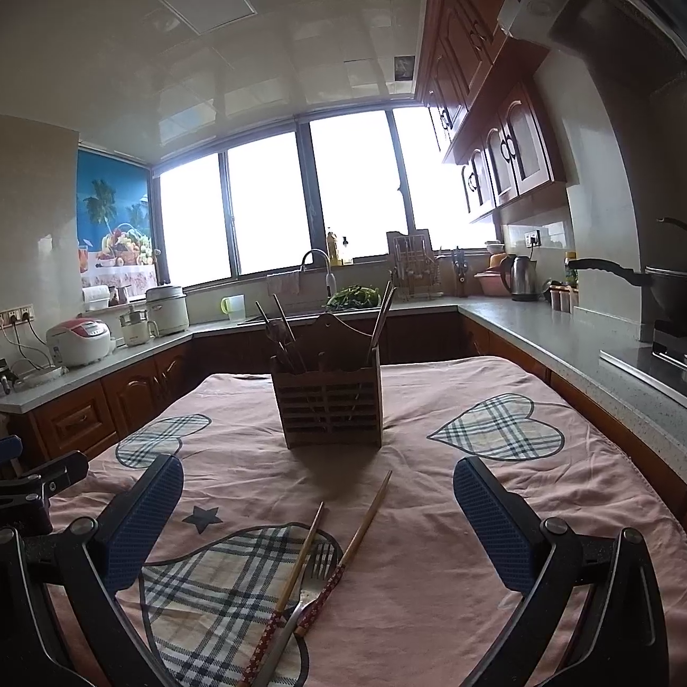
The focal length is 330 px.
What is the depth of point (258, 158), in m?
2.148
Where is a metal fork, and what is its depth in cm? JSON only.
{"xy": [319, 568], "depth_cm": 24.3}
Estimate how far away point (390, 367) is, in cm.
79.0
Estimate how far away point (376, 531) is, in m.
0.277
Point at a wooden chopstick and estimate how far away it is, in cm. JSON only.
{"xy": [287, 590], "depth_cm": 22.1}
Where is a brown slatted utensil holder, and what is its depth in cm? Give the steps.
Pixel: (325, 406)
Edge pixels: (278, 405), (381, 396)
Size in the image = √((381 - 278)² + (405 - 396)²) = 103 px
Physical size ≈ 14.5 cm
Distance = focal length × physical size / size in the image = 330 × 14.5 / 103 = 46.5 cm
